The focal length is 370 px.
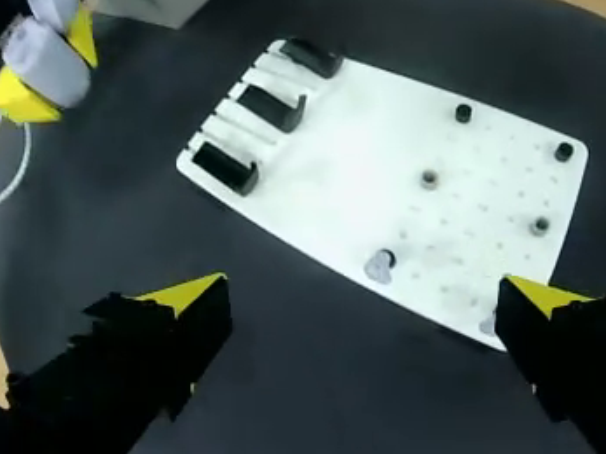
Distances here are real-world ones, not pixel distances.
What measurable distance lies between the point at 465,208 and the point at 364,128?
0.318 feet

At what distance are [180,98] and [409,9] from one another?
0.818ft

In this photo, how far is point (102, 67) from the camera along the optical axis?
43.2 cm

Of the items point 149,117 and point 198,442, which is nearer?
point 198,442

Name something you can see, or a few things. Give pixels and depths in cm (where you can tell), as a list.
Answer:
- board [364, 147]: 26.1 cm
- held case [48, 44]
- small lavender earbud [378, 264]: 19.6 cm

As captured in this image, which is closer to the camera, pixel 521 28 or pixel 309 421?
pixel 309 421

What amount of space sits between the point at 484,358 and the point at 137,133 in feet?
1.202

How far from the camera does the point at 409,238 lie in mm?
230

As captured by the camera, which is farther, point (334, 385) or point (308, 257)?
point (308, 257)

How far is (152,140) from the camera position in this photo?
341 millimetres

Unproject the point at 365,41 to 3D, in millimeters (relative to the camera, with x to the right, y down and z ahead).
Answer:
(54, -170, 305)

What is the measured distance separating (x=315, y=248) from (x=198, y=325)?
0.158 m

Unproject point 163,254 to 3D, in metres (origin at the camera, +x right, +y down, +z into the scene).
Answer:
(-0.115, 0.026, 0.291)

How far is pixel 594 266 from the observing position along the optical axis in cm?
18.6

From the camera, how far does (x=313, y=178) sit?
264 mm

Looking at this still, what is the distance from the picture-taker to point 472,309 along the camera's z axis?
8.01 inches

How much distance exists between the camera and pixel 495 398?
186 millimetres

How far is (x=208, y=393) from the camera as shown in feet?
0.797
